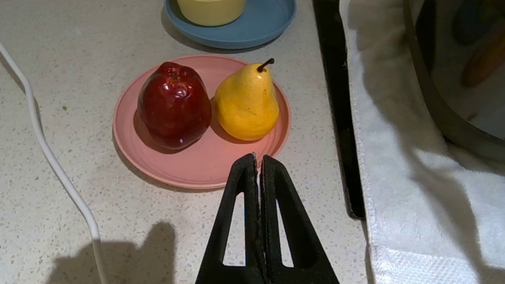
If this photo were printed on thin paper, held up to a light and viewed from the back, on which side would the white cloth at (457, 206) be: left or right? Answer in JSON.
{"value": "left"}

Which side should I shove the white cloth at (457, 206) from, left or right, so it slides out of the frame across the closer side edge? Answer in JSON.
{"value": "left"}

